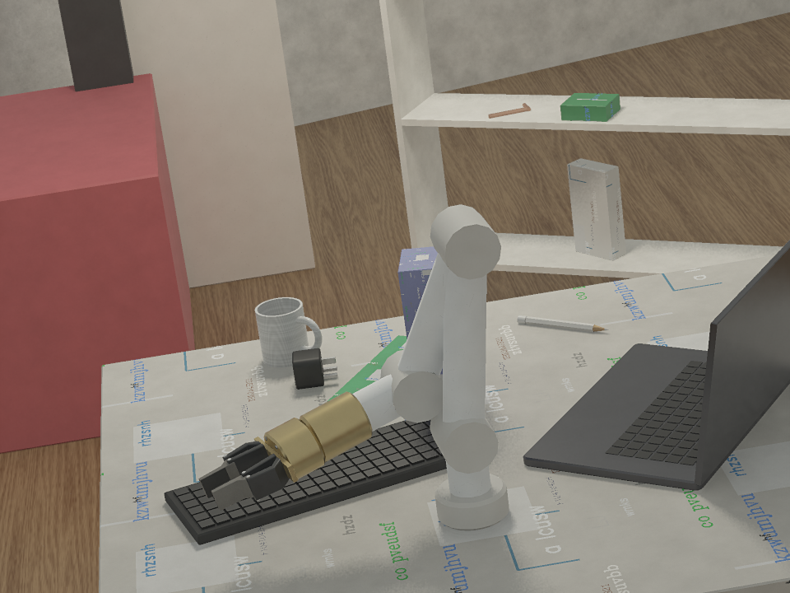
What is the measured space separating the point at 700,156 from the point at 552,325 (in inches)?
98.34

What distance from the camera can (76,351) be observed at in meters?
4.174

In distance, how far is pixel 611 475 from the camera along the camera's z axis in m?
2.495

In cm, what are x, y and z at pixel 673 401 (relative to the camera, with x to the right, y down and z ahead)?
(34.1, 12.9, 263.5)

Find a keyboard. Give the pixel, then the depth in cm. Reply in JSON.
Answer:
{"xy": [318, 488], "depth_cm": 253.0}

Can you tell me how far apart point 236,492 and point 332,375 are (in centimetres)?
49.4

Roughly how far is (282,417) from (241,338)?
186.5 cm

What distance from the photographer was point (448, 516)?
2.428 metres

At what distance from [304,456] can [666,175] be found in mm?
2993

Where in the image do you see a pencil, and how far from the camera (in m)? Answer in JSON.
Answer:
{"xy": [559, 324], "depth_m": 2.910}

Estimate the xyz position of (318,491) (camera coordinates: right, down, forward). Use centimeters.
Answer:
(-8.9, 22.8, 252.4)

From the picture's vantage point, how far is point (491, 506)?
2.417 m

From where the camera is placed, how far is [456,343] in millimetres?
2358

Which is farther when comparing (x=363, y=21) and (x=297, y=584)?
(x=363, y=21)

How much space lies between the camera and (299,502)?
98.82 inches

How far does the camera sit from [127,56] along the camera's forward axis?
4640 mm

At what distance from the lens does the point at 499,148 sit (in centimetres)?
556.8

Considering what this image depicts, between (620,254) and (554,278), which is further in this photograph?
(554,278)

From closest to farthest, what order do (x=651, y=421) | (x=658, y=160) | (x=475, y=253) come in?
(x=475, y=253) < (x=651, y=421) < (x=658, y=160)
